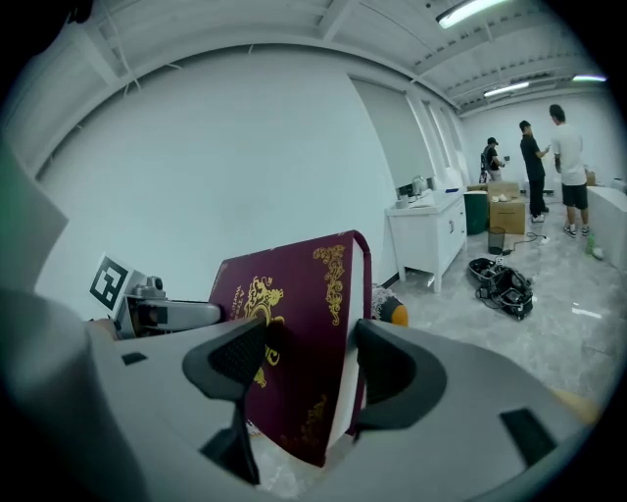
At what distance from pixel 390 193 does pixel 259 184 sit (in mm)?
1213

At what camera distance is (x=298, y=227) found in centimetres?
104.8

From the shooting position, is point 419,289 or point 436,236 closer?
point 436,236

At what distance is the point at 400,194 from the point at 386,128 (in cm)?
87.6

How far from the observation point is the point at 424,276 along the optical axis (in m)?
1.309

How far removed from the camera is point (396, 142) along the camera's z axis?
154.9 cm

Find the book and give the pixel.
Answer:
[295, 342]

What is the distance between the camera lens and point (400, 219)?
1.206 meters

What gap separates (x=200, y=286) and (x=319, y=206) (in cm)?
102.7

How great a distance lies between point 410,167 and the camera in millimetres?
1699

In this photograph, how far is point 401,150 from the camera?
159.5 cm

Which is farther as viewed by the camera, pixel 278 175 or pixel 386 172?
pixel 386 172

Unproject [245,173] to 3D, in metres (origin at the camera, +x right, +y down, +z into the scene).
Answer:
(-0.453, -0.484, 0.882)

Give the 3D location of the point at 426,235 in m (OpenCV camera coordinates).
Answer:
(0.926, -0.077, 1.030)

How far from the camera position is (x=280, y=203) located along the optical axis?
988 mm

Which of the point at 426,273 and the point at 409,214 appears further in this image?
the point at 426,273

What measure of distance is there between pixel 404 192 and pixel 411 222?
77.1cm

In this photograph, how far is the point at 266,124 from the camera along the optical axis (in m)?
0.878
